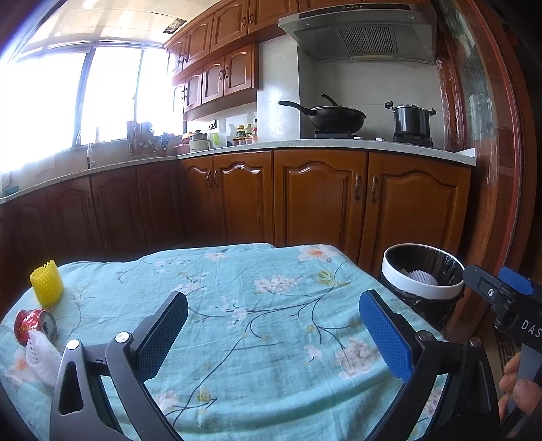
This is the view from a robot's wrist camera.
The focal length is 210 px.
### distance from camera to the spot at pixel (335, 233) (centimetres)? Format: JSON
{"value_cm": 92.5}

### If you measured from the camera, would the spot at pixel (256, 340) or the spot at pixel (139, 173) be closer? Format: JSON
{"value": "spot at pixel (256, 340)"}

### Estimate how far from the lens the spot at pixel (210, 134) is. Give it in centimetres. Format: JSON
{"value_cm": 155.4}

### Kindly provide the distance between the spot at pixel (335, 233) and the spot at pixel (139, 173). Give it in centimetres. Format: JSON
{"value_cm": 131.6}

### Tell me how far into the scene the spot at pixel (251, 411) sits, measured from the camera. Give it in centimetres. Format: JSON
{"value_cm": 14.6}

